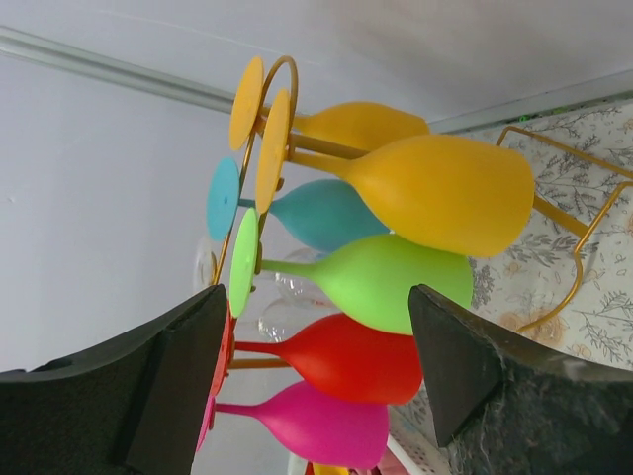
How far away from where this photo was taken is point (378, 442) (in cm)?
35.1

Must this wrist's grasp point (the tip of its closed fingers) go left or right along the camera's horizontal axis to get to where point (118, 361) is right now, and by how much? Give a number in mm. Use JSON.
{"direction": "left", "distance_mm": 38}

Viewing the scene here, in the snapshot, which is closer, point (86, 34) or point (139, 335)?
point (139, 335)

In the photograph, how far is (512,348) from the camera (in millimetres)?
82

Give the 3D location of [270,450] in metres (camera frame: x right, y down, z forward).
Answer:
(-0.099, 0.419, 0.771)

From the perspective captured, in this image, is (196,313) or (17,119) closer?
(196,313)

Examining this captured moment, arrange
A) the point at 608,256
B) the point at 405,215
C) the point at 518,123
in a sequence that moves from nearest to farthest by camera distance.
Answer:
the point at 405,215
the point at 608,256
the point at 518,123

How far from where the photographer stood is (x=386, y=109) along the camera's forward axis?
1.023ft

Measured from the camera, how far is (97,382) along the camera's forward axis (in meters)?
0.064

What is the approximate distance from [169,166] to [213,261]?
0.345 metres

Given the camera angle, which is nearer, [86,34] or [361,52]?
[361,52]

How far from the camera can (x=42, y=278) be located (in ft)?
1.911

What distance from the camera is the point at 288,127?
0.202 metres

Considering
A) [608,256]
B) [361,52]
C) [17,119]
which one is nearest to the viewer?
[608,256]

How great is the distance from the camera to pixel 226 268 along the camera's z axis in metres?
0.362

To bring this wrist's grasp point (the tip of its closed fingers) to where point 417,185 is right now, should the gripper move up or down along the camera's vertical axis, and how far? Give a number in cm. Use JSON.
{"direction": "up", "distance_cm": 5.3}

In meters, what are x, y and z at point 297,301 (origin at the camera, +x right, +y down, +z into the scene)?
(-0.025, 0.065, 0.423)

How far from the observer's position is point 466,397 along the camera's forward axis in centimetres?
9.2

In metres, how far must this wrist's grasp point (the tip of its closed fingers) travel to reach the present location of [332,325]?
0.183

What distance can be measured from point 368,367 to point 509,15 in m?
0.312

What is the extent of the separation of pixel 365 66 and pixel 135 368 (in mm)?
450

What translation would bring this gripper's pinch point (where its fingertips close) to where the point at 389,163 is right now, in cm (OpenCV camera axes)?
(4.4, -6.7, 9.2)

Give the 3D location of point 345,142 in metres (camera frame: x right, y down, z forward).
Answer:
(0.020, -0.076, 0.296)

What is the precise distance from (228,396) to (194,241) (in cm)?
29.9

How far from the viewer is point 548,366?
0.068m

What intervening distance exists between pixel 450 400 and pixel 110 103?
2.166 ft
